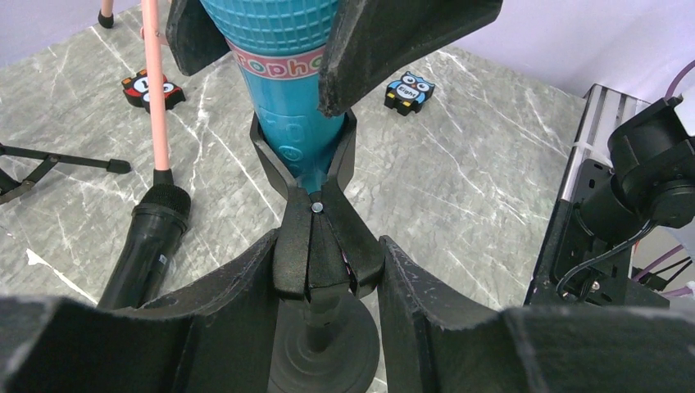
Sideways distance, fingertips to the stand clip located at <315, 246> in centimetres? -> 0.5 centimetres to the left.
